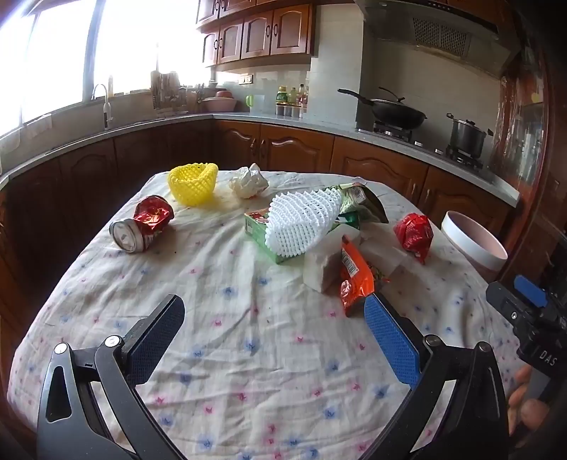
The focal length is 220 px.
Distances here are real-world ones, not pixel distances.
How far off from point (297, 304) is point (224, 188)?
0.323 metres

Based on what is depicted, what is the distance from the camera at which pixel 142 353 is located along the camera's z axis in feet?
0.207

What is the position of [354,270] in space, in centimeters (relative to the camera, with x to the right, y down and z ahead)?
(8.1, 3.8, 20.5)

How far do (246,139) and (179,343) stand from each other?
1.294 m

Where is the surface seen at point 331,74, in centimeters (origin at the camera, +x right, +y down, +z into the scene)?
(35.9, -96.5, 104.1)

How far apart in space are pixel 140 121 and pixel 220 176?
132.9 centimetres

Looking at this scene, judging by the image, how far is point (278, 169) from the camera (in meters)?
1.215

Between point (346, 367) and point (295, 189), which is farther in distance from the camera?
point (295, 189)

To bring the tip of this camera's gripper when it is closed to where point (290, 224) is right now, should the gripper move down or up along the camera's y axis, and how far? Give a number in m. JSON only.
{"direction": "up", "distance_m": 0.043}

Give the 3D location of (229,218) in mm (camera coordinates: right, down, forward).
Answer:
(-71, -22, 353)

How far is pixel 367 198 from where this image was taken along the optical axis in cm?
25.9

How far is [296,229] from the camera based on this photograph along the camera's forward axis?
21.8cm

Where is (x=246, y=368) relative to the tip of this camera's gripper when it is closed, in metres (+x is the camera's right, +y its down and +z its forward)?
(-0.022, 0.078, 0.025)

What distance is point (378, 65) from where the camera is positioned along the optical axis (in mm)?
1005

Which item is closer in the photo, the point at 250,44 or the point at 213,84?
the point at 250,44

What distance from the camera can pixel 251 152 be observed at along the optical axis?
1.283 metres

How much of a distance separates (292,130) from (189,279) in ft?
3.391

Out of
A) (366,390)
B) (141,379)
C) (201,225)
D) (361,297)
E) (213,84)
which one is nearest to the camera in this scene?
(141,379)

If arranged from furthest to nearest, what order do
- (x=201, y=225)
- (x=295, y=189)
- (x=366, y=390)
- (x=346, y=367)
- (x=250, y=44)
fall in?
(x=250, y=44)
(x=295, y=189)
(x=201, y=225)
(x=346, y=367)
(x=366, y=390)

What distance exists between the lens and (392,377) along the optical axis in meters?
0.143

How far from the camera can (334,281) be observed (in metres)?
0.238

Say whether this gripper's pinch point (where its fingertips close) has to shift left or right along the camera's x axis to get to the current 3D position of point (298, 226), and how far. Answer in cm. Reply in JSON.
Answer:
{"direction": "right", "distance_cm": 2.6}

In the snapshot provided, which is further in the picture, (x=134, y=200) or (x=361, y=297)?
(x=134, y=200)

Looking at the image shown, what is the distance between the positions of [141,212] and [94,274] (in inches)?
5.13

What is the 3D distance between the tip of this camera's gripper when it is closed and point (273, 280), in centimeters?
11.7

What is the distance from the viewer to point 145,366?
6.3cm

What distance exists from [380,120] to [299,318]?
45.75 inches
